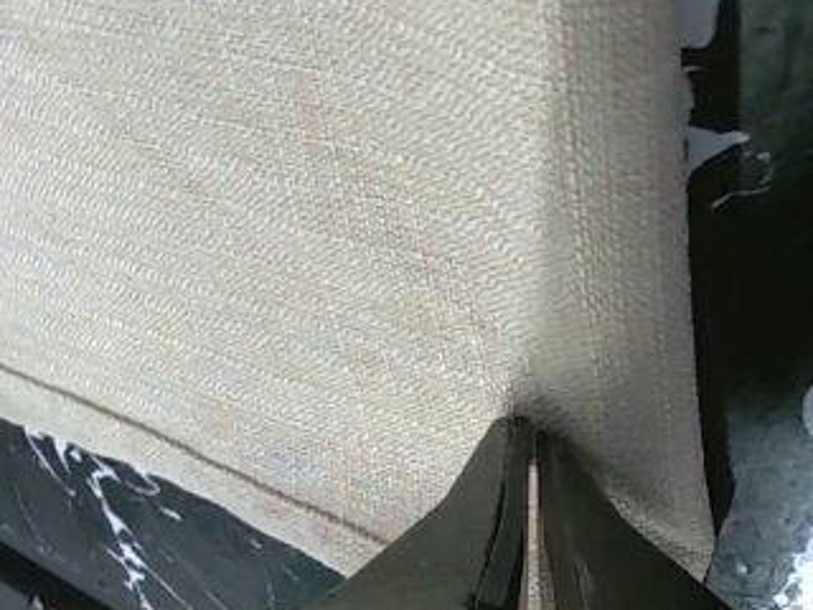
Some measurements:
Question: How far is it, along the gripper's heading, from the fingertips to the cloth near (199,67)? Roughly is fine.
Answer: 34 mm

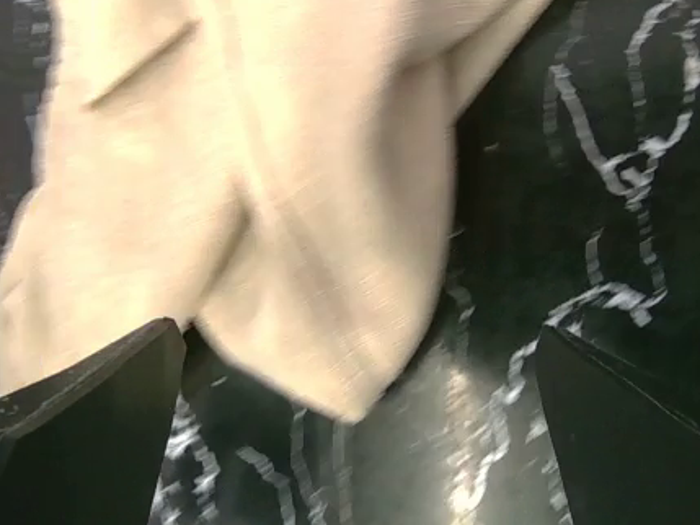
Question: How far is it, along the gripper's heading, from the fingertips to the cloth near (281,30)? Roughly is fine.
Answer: 78 mm

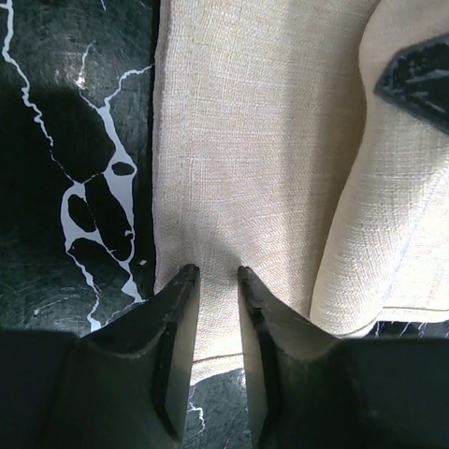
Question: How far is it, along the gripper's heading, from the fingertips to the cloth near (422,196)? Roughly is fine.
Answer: 21 mm

